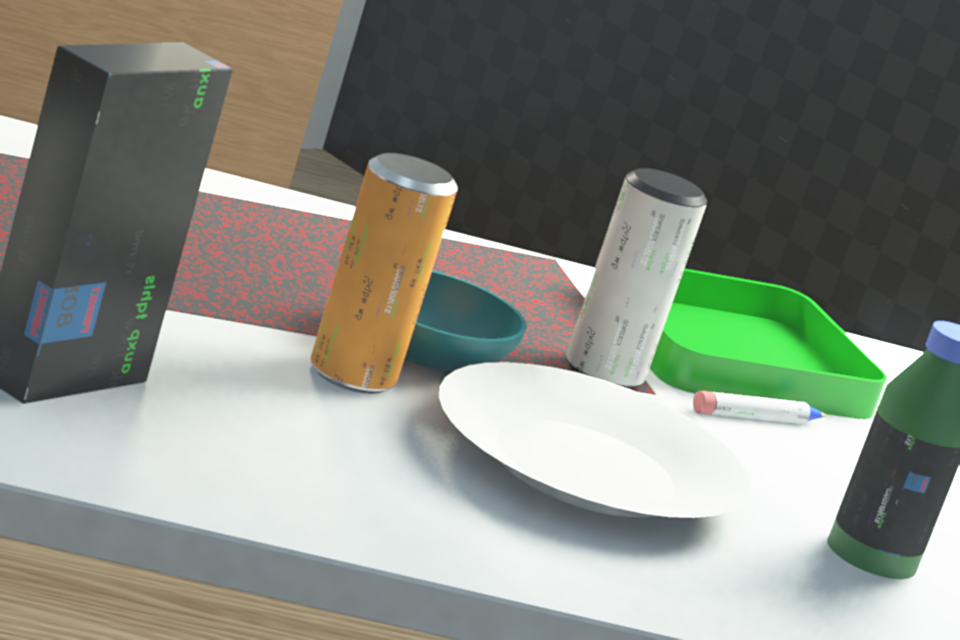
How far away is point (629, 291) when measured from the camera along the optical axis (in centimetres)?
160.5

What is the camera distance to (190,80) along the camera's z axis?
133.8 centimetres

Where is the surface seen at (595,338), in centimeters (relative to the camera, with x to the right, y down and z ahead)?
(7.3, 1.2, 162.0)

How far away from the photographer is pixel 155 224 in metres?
1.367

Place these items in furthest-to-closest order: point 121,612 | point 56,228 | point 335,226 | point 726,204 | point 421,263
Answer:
point 726,204
point 121,612
point 335,226
point 421,263
point 56,228

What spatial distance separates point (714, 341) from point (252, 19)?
4.573 feet

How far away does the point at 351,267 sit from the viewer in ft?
4.852

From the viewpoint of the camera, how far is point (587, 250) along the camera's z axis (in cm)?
452.3

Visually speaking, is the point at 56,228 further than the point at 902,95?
No

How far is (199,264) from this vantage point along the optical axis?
1.617 metres

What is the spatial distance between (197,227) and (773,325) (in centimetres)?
43.2

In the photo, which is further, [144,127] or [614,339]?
[614,339]

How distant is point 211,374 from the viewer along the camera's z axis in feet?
4.795

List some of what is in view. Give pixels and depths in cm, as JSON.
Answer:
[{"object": "can", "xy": [383, 273], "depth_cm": 147.1}, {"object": "box", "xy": [104, 215], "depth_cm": 133.2}]

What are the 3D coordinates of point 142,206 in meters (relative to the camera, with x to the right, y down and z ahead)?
(-0.178, -0.060, 1.352)

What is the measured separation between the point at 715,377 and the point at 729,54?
266.7 centimetres

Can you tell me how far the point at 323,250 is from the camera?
67.35 inches

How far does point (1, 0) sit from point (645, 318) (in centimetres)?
159.0
